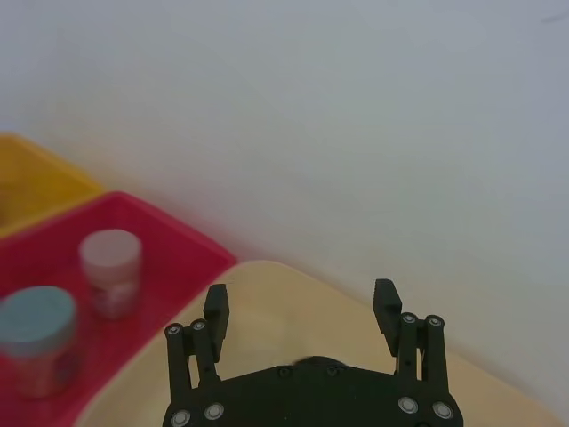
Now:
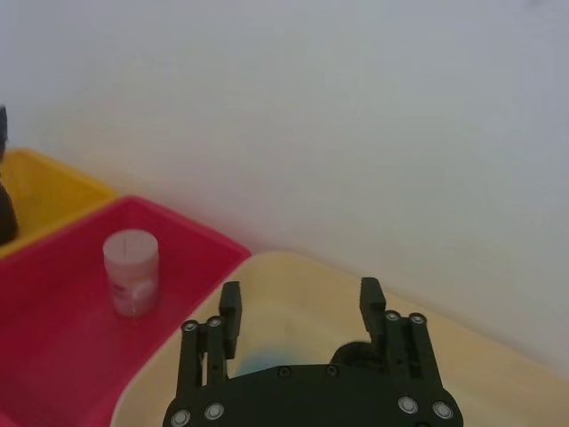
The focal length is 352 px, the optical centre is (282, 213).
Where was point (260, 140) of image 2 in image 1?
[202, 86]
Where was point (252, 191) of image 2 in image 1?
[193, 144]
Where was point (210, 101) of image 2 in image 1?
[146, 36]
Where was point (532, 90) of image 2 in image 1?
[491, 44]
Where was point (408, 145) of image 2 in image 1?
[358, 100]
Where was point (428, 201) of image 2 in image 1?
[375, 164]
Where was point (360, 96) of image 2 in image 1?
[310, 40]
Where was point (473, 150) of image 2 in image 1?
[425, 110]
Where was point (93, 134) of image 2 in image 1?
[18, 69]
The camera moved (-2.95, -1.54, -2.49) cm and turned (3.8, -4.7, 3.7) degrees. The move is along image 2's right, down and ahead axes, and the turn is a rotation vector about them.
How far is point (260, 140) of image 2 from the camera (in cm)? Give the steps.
In image 1: (202, 86)
Lens distortion: small
With the camera's turn undone = (202, 86) rotated by (-3.8, 4.7, -3.7) degrees = (226, 118)
Parallax in x = 226 - 260 = -34 px
Pixels from centre = 226 - 282 = -56 px
Depth = (focal length * move right - pixels from centre * move ahead) / parallax = (352 * (-2.95) - (-56) * (-2.49)) / (-34) = (-1038.4 - 139.44) / (-34) = -1177.84 / (-34) = 34.6 cm
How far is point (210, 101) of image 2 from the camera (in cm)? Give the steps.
In image 1: (146, 36)
Lens distortion: small
With the camera's turn undone = (146, 36) rotated by (-3.8, 4.7, -3.7) degrees = (172, 76)
Parallax in x = 172 - 210 = -38 px
Pixels from centre = 172 - 282 = -110 px
Depth = (focal length * move right - pixels from centre * move ahead) / parallax = (352 * (-2.95) - (-110) * (-2.49)) / (-38) = (-1038.4 - 273.9) / (-38) = -1312.3 / (-38) = 34.5 cm
